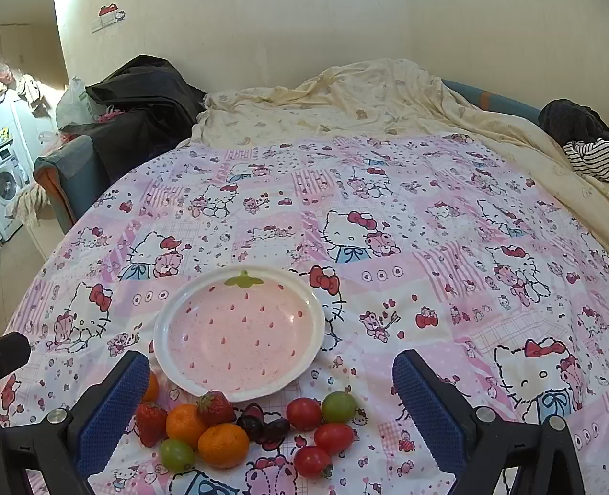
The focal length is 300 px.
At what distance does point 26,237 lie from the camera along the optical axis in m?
1.627

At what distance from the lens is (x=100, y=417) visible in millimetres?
61

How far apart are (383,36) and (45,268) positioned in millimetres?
1857

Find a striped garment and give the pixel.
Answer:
(592,159)

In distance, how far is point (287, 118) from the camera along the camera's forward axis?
3.724 ft

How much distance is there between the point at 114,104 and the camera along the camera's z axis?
0.954m

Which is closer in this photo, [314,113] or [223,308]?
[223,308]

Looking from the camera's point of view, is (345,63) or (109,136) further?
(345,63)

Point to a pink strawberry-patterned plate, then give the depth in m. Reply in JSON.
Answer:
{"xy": [168, 329], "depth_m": 0.318}

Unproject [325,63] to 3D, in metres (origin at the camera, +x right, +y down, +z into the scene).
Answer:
(0.144, -1.023, 1.420)

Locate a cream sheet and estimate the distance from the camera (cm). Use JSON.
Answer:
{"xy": [355, 99], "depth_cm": 125.7}

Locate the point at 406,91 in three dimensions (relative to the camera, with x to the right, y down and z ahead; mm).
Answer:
(514, -762, 1245)

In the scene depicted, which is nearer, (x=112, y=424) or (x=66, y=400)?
(x=112, y=424)

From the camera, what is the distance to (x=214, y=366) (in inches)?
11.80

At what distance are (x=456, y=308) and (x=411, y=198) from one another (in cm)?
28.1

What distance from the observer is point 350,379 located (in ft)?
0.882

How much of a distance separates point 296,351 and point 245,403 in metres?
0.082

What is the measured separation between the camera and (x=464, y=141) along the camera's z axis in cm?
84.6

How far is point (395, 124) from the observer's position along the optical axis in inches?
42.07

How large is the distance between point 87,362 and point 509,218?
28.75 inches
